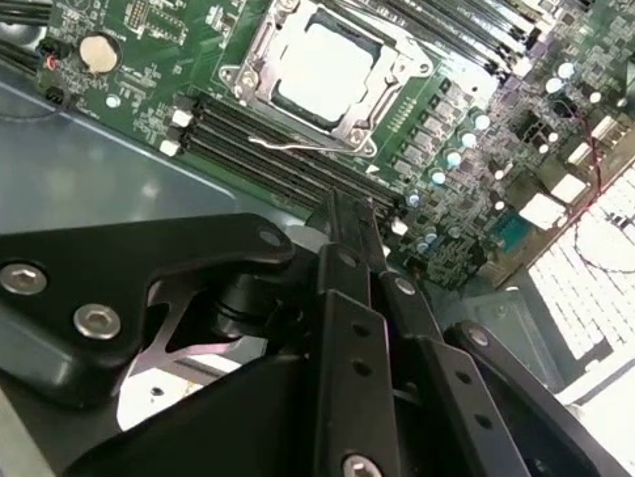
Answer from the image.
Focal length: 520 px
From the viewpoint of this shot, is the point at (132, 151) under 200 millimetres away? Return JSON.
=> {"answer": false}
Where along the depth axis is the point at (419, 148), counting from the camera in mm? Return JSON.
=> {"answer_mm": 315}
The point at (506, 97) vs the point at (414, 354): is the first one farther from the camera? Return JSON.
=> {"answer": true}
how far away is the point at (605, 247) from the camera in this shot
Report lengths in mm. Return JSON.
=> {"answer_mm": 274}
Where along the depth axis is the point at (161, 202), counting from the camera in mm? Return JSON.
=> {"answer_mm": 283}
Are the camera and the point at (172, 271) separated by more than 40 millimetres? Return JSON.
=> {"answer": true}
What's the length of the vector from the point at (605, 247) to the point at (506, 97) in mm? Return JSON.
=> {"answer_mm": 98}
